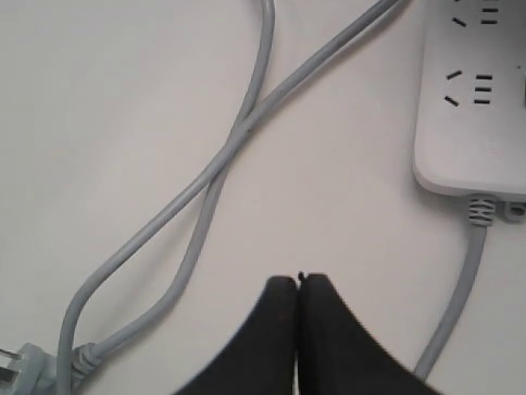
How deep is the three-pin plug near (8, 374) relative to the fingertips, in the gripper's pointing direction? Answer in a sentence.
Depth-wise, along the approach, the three-pin plug near (8, 374) lies in front of the fingers by 13.6cm.
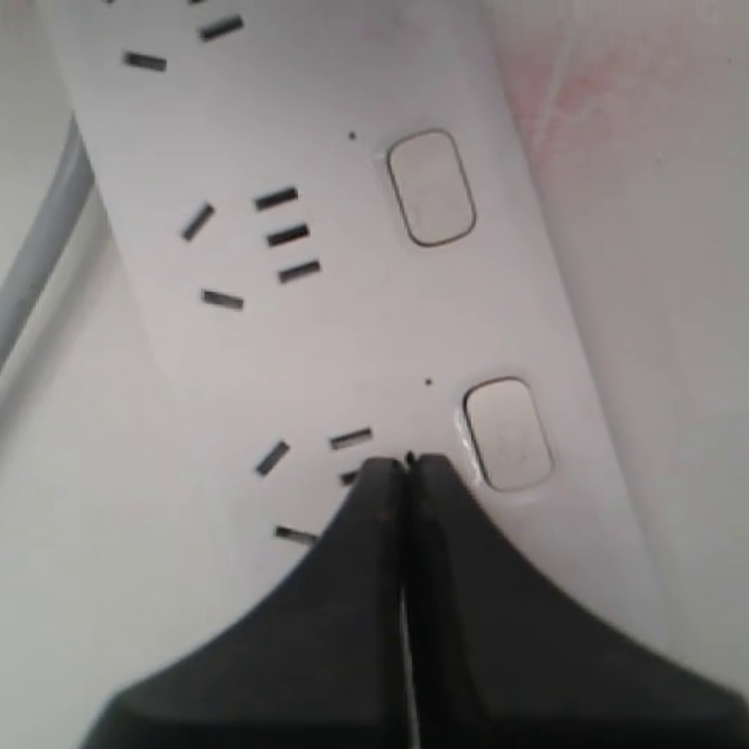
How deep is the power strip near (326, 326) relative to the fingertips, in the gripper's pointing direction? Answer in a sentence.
Depth-wise, along the approach, the power strip near (326, 326) lies in front of the fingers by 1.1cm.
